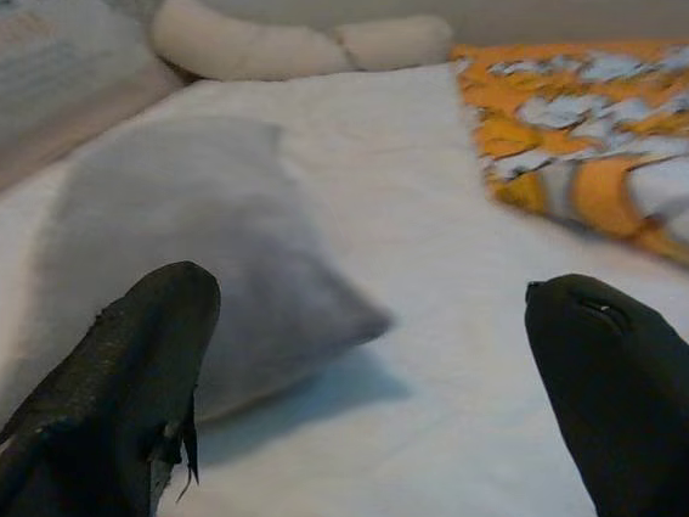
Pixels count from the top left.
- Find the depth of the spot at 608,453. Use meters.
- ~0.076 metres
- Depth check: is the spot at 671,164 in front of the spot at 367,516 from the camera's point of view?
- no
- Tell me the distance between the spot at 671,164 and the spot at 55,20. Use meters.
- ~1.025 metres
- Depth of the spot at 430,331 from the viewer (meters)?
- ~0.420 metres
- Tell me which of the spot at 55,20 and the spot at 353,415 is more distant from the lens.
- the spot at 55,20
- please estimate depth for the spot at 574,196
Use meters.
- ~0.508 metres
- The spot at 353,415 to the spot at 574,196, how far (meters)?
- ~0.324 metres
